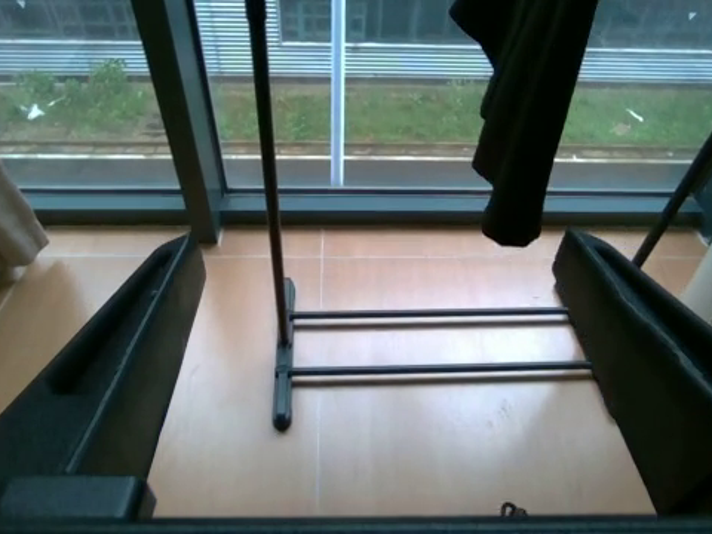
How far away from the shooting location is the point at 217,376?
110.7 cm

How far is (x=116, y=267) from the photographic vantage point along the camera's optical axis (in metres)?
1.316

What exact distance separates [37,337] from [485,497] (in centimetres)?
108.9

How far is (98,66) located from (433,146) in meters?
0.883

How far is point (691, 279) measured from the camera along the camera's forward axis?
1.250 meters

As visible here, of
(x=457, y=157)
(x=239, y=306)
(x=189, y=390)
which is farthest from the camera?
(x=457, y=157)

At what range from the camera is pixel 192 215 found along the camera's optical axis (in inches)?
50.73

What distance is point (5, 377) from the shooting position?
1089mm

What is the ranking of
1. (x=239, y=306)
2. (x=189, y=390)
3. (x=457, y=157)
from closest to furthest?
(x=189, y=390)
(x=239, y=306)
(x=457, y=157)

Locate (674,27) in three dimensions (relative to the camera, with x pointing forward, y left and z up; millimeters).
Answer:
(1181, -768, 580)

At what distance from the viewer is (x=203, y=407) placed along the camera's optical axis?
3.459ft

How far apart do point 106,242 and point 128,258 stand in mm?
98

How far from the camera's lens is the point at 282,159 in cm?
139.2

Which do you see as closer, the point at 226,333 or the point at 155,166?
the point at 226,333

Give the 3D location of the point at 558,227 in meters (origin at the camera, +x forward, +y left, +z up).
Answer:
(1.495, -0.617, 0.120)

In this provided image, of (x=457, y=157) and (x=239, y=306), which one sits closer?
(x=239, y=306)

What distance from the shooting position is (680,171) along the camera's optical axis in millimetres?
1505

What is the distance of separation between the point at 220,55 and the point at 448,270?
804 mm

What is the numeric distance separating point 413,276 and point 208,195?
0.585m

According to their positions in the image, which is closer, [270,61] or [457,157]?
[270,61]

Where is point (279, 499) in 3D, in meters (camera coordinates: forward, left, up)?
(0.929, 0.149, -0.448)

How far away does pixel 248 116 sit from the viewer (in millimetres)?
1287

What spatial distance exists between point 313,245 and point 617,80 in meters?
0.917
